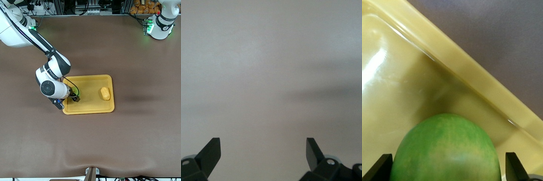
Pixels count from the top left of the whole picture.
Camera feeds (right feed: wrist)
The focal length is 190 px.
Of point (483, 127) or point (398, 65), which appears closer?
point (398, 65)

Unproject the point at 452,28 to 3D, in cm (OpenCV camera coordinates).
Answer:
(0.0, -4.4, 13.5)

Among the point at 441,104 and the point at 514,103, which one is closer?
the point at 514,103

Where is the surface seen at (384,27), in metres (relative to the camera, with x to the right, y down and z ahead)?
(-0.046, -0.043, 0.132)

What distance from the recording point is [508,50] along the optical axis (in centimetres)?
14.3

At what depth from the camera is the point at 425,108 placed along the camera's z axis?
163mm

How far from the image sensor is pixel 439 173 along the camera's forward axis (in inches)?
4.36

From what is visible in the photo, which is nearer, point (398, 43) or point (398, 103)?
point (398, 43)

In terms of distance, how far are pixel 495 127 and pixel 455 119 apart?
0.161 feet

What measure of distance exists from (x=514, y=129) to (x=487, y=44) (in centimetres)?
8.4

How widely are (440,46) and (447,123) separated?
5.5cm

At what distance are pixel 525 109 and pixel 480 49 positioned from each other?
0.055 meters

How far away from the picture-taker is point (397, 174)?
11.9 cm

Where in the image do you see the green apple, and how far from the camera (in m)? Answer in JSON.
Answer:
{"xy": [447, 157], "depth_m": 0.114}

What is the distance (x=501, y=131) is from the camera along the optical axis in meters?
0.174

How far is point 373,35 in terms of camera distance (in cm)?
13.5

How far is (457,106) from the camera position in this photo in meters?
0.162

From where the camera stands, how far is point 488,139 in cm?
14.0
